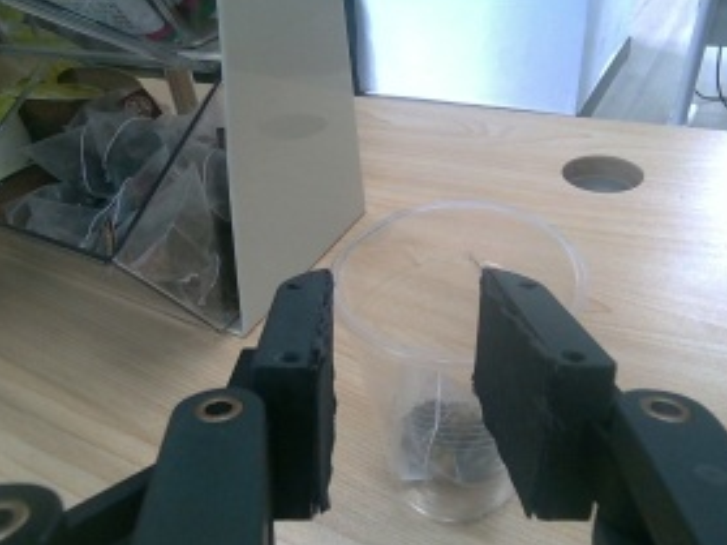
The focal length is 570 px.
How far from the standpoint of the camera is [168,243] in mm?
234

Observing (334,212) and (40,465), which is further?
(334,212)

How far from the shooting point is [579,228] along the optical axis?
1.069ft

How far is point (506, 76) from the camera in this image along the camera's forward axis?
178.3 cm

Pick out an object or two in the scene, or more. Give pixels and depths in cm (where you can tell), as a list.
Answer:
- clear plastic cup [420, 350]
- tea bag [446, 444]: 16.6 cm

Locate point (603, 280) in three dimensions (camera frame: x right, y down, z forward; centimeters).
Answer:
(12.2, 0.4, 28.8)

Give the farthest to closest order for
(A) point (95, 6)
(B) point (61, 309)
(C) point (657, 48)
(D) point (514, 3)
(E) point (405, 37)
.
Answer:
1. (C) point (657, 48)
2. (E) point (405, 37)
3. (D) point (514, 3)
4. (B) point (61, 309)
5. (A) point (95, 6)

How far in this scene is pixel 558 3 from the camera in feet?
5.235

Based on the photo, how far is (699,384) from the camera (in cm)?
23.1

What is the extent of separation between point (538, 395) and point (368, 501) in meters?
0.147

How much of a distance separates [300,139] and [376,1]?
1754 millimetres

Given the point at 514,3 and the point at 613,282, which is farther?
the point at 514,3

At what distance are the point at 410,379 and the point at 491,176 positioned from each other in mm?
271

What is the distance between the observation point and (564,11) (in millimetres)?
1600

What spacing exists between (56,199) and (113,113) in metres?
0.058

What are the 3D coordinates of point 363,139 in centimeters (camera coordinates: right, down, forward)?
(0.0, -10.6, 45.3)

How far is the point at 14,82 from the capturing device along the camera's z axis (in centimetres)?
36.2

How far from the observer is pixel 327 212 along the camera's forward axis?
324 mm
